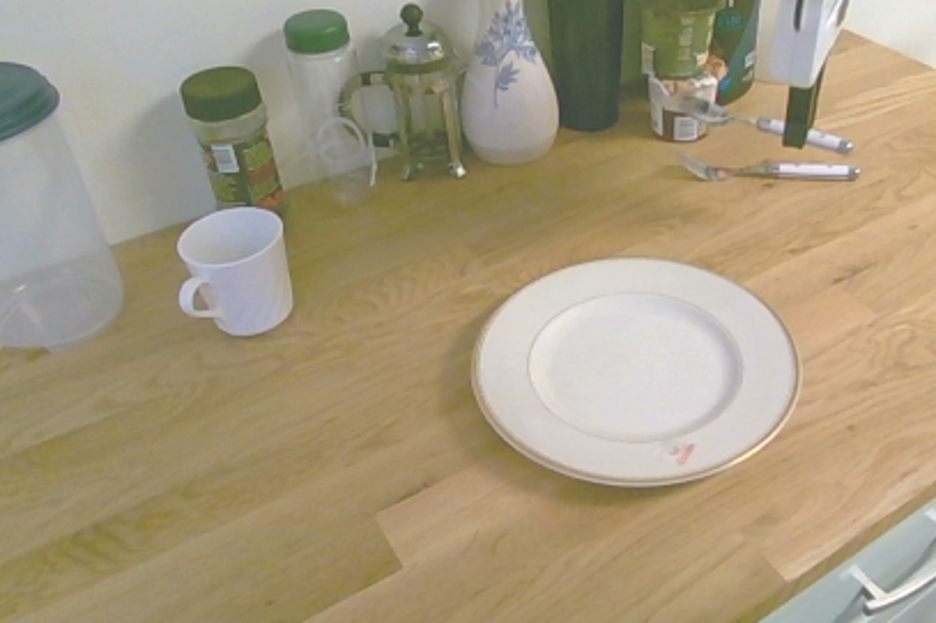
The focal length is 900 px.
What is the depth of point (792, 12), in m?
0.639
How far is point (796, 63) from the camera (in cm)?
66.2
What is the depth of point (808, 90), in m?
0.759
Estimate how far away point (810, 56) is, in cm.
66.0
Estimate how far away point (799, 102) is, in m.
0.772
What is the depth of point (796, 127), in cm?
79.2
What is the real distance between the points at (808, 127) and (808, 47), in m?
0.143
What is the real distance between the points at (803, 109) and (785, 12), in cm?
14.2
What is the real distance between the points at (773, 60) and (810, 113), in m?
0.121
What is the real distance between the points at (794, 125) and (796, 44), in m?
0.145
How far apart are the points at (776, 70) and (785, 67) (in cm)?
0.7
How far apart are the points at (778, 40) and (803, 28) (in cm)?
2.0
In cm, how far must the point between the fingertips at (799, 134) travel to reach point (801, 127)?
1.8
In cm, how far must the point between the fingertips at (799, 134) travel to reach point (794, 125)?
1.9
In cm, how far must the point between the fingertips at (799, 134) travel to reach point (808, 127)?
2.2
